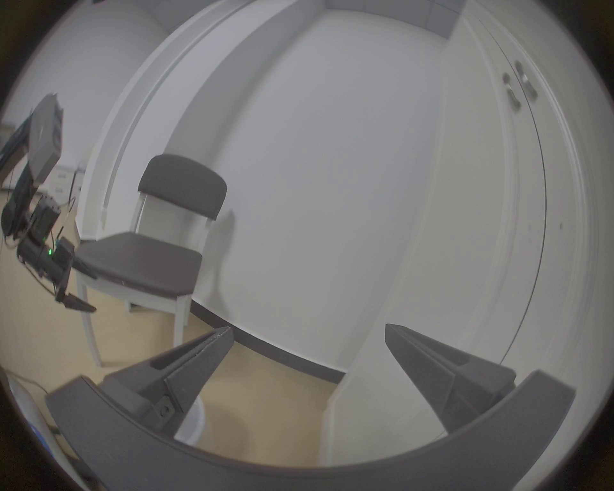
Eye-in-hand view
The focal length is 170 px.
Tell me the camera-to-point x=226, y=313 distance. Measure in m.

0.797m

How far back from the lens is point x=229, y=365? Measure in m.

0.615m

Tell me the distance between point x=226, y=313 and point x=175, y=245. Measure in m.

0.435m

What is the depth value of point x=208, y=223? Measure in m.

0.679m

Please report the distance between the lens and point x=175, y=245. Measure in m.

0.589m

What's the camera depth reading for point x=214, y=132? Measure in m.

0.753m

